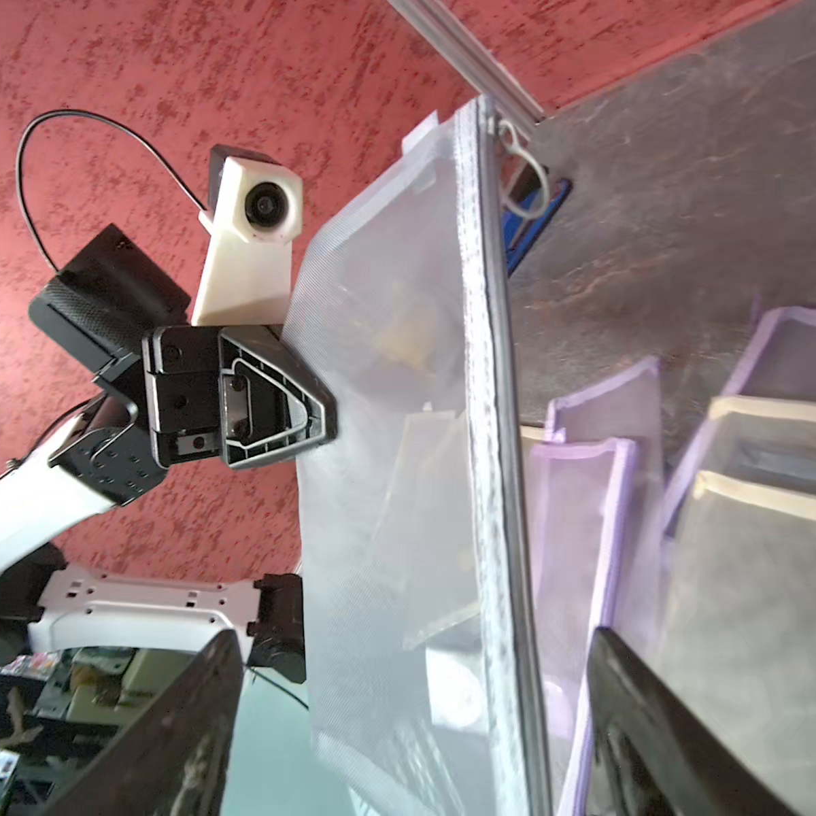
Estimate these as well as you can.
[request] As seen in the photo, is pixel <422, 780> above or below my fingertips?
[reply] below
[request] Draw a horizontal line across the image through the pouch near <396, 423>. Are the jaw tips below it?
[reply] yes
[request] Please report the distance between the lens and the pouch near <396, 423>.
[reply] 162 millimeters
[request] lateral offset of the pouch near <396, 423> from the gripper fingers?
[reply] left 4 millimeters
